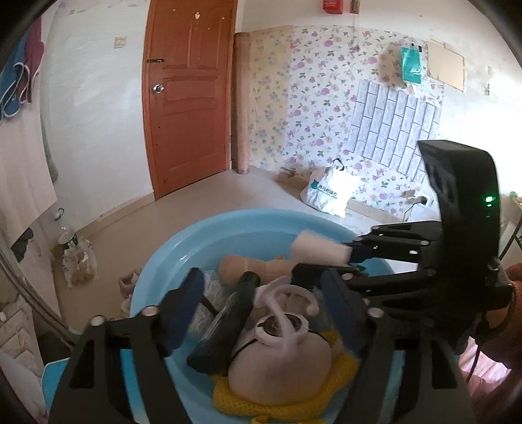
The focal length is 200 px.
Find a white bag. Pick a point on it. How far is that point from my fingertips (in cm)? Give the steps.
Where the fingertips would meet: pixel (261, 270), depth ≈ 13.1 cm
White bag: pixel (329, 192), depth ≈ 135.0 cm
Forward = object depth - fingertip depth = 135.0 - 13.1 = 121.9 cm
Right of the fingertips ≈ 47.1 cm
Down from the fingertips ≈ -21.8 cm
Straight-line distance = √(forward² + right² + down²) = √(121.9² + 47.1² + (-21.8)²) = 132.5 cm
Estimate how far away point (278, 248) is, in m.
0.263
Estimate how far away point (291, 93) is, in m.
1.400
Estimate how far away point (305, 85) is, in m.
1.298
